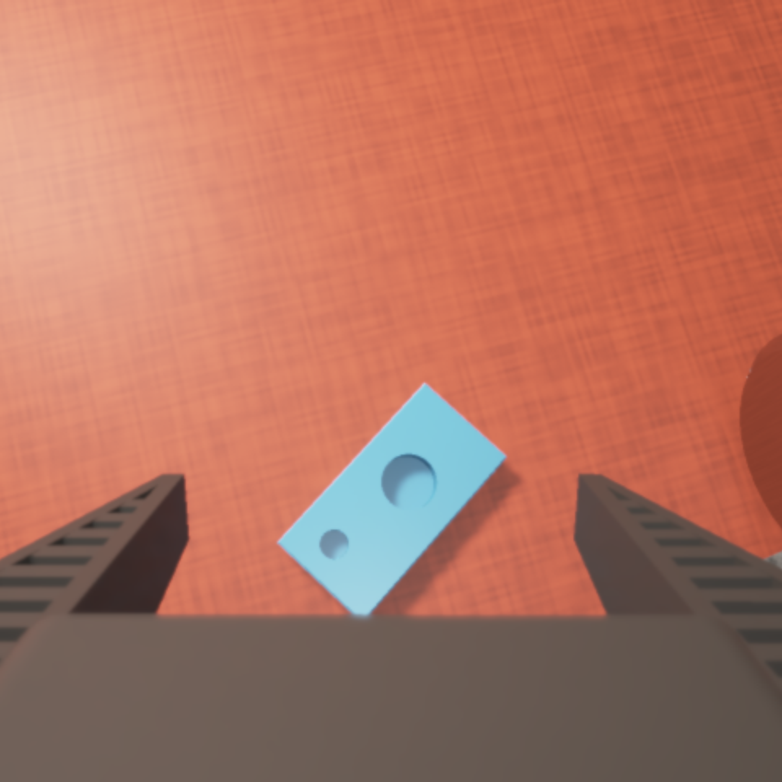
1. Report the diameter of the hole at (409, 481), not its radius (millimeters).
roughly 16 mm
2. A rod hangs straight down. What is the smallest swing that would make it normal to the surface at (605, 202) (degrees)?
roughly 0°
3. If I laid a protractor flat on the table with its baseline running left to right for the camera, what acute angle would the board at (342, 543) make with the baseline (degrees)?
roughly 48°
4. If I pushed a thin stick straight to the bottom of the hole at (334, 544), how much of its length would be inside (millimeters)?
roughly 6 mm
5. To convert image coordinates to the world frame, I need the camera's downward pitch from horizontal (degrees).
roughly 77°
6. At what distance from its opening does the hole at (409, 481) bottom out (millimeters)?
roughly 7 mm
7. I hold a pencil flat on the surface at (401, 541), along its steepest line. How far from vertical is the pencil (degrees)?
roughly 90°
